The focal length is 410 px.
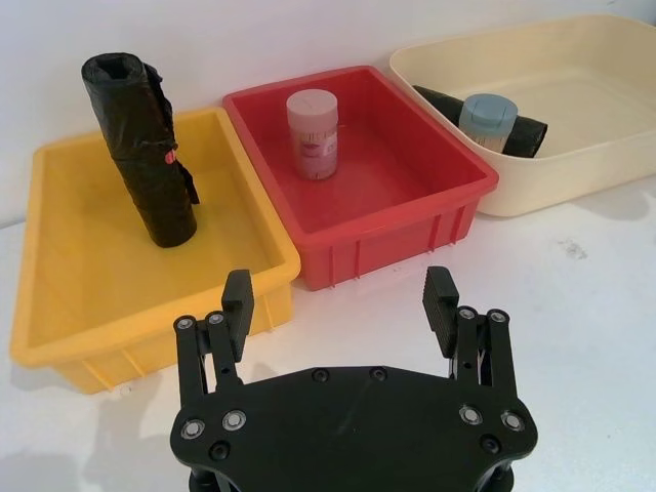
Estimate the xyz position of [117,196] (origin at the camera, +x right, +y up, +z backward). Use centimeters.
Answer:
(-22.7, 5.4, -43.4)

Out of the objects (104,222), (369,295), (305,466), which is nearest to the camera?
(305,466)

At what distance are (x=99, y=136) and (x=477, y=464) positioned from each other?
0.427 m

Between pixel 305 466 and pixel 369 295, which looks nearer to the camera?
pixel 305 466

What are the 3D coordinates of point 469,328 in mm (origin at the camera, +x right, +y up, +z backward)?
(51, -29, -143)

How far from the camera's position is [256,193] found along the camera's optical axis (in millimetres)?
323

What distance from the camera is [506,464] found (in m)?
0.098

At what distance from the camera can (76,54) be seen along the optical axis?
1.138ft

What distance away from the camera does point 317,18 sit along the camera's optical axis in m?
0.431

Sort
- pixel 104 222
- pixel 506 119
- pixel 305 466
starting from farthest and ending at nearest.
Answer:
pixel 104 222 → pixel 506 119 → pixel 305 466

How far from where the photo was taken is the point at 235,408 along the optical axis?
4.30 inches

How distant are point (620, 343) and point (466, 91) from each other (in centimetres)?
38.7

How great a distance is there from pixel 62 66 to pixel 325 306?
12.21 inches

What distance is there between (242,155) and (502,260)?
252 millimetres

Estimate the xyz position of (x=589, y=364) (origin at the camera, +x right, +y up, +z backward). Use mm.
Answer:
(193, -87, -294)

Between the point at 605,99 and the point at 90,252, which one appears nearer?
the point at 90,252

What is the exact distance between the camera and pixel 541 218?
39.7 cm

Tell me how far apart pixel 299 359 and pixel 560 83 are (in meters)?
0.561

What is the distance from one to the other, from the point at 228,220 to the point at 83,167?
15.5 cm

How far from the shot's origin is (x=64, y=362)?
0.236m

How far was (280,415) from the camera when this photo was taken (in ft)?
0.347

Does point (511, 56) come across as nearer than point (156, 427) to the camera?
No

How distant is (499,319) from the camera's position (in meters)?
0.145
